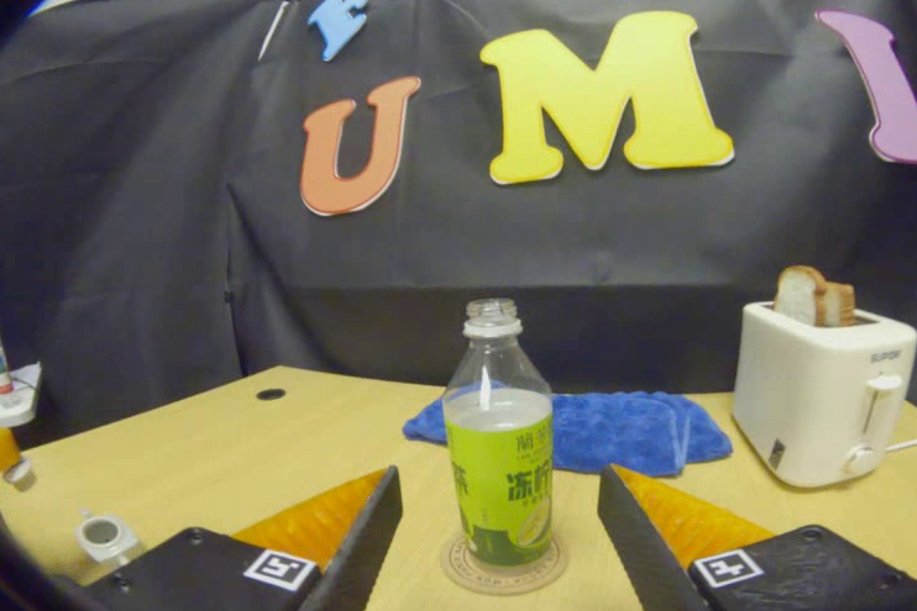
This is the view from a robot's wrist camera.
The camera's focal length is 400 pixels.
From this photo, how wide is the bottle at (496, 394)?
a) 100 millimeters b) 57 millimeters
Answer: b
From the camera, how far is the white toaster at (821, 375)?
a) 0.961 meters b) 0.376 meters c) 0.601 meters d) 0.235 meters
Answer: d
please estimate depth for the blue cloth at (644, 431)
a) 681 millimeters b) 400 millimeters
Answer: b
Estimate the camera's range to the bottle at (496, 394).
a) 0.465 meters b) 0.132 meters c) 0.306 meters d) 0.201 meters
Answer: d
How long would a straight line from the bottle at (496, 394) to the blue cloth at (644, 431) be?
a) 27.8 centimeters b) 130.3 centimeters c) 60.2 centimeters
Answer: a
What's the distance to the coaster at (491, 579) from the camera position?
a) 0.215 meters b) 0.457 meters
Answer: a
